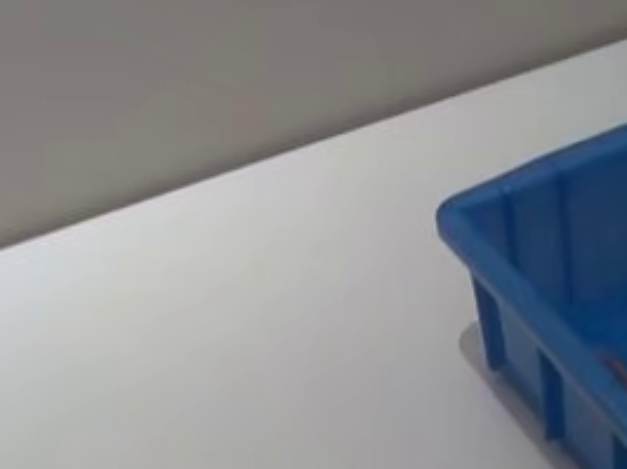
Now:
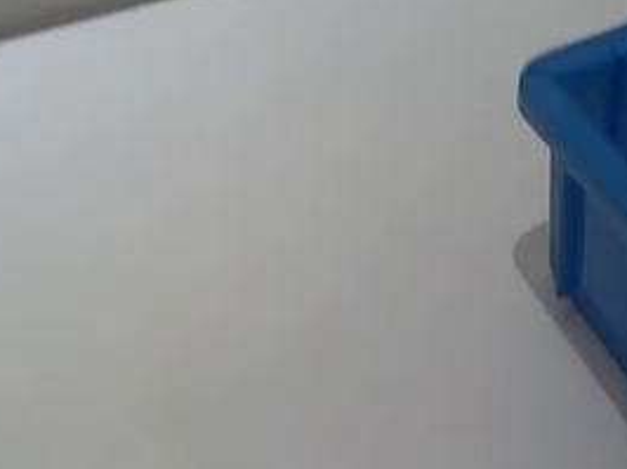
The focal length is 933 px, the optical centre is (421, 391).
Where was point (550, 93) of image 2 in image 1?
[458, 223]
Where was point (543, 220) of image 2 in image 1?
[476, 317]
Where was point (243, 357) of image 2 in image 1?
[260, 432]
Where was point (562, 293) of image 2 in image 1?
[493, 368]
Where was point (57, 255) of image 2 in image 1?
[123, 373]
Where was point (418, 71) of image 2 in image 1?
[388, 219]
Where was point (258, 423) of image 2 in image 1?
out of view
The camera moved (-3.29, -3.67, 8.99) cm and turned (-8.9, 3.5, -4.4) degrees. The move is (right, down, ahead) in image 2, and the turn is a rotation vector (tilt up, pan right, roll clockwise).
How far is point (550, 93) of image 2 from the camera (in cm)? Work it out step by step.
Same point in image 1: (458, 223)
Lens distortion: small
Corrected for the turn = (458, 223) rotated by (8.9, -3.5, 4.4) degrees = (420, 69)
Disparity in x = 420 - 550 = -130 px
Pixels from centre = 420 - 421 = -1 px
Depth = (focal length * move right - pixels from centre * move ahead) / disparity = (933 * (-3.29) - (-1) * 8.99) / (-130) = (-3069.57 - (-8.99)) / (-130) = -3060.58 / (-130) = 23.5 cm
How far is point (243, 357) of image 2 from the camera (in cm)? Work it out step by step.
Same point in image 1: (260, 432)
Lens distortion: small
Corrected for the turn = (260, 432) rotated by (8.9, -3.5, 4.4) degrees = (202, 271)
Disparity in y = 271 - 357 = -86 px
Pixels from centre = 271 - 391 = -120 px
Depth = (focal length * move down - pixels from centre * move ahead) / disparity = (933 * (-3.67) - (-120) * 8.99) / (-86) = (-3424.11 - (-1078.8)) / (-86) = -2345.31 / (-86) = 27.3 cm
